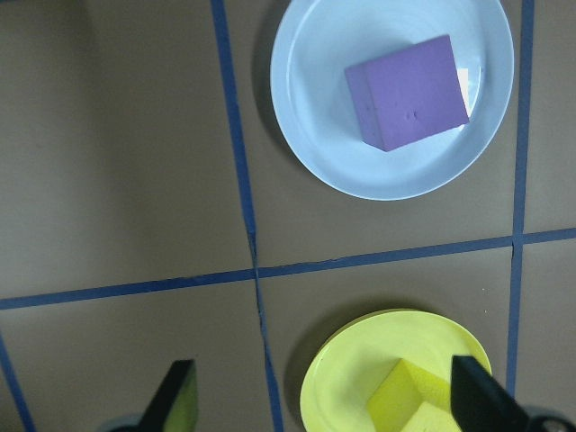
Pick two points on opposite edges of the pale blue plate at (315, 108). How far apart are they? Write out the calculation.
Physical span ≈ 19.1 cm
Edge pixels: (273, 99), (508, 99)
Span in pixels = 508 − 273 = 235 px
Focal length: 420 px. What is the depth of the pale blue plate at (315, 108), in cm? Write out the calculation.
Depth = focal length × physical span / span in pixels = 420 × 19.1 / 235 = 34.1 cm
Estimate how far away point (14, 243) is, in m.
0.360
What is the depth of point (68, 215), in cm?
35.5
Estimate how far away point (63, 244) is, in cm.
36.2
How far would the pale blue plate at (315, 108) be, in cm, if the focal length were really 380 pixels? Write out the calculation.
Depth = focal length × physical span / span in pixels = 380 × 19.1 / 235 = 30.9 cm
